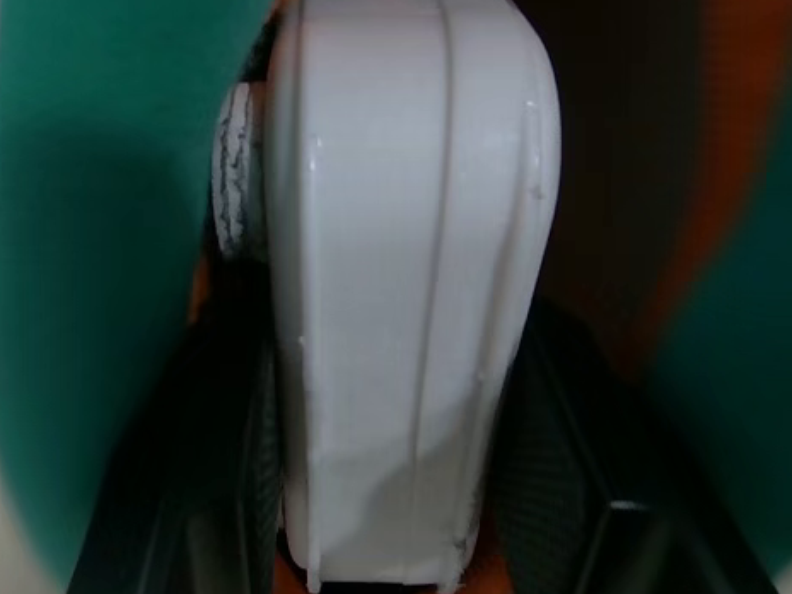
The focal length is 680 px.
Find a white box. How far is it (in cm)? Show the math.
Position in the image: (408, 273)
Endpoints: (268, 261), (540, 261)
Span in the image = 540 - 268 = 272 px
Physical span: about 2.7 cm
Distance from the camera = focal length * physical span / span in the image = 680 * 2.7 / 272 = 6.8 cm
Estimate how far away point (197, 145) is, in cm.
6.8
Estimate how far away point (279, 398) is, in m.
0.07
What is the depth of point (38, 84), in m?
0.06
